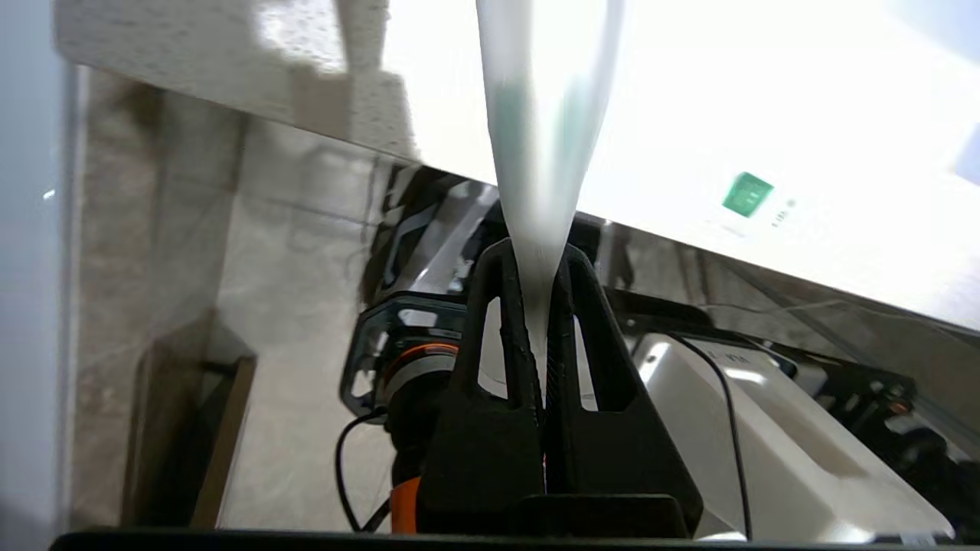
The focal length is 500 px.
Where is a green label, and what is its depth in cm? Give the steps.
Position in the image: (750, 190)
Endpoints: (738, 213), (757, 177)
Size in the image = sqrt((757 - 738)**2 + (213 - 177)**2) = 41 px
Physical size ~ 2.9 cm
Depth = focal length * physical size / size in the image = 500 * 2.9 / 41 = 35.4 cm
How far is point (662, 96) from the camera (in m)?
0.33
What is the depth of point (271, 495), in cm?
150.6
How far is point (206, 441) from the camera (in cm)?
110.0
